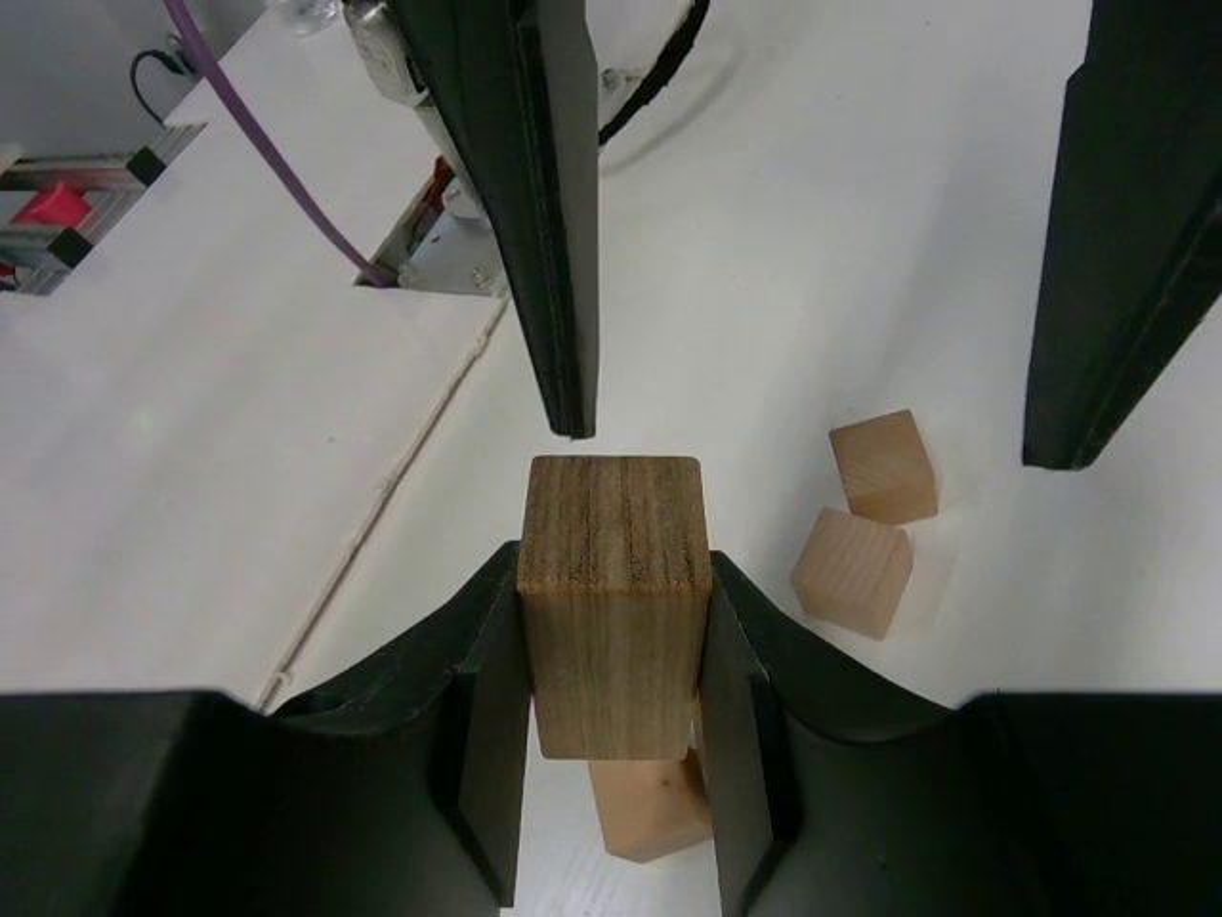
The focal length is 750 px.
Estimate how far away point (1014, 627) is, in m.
0.243
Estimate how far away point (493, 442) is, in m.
0.375
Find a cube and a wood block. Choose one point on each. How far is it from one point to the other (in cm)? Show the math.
Cube: at (854, 564), depth ≈ 24.5 cm
Wood block: at (613, 562), depth ≈ 11.6 cm
Offset across the image ≈ 7.9 cm
Depth offset = 24.5 - 11.6 = 12.9 cm
Distance = sqrt(offset across the image^2 + depth offset^2) = sqrt(7.9^2 + 12.9^2) = 15.1 cm
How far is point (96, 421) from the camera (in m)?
0.515
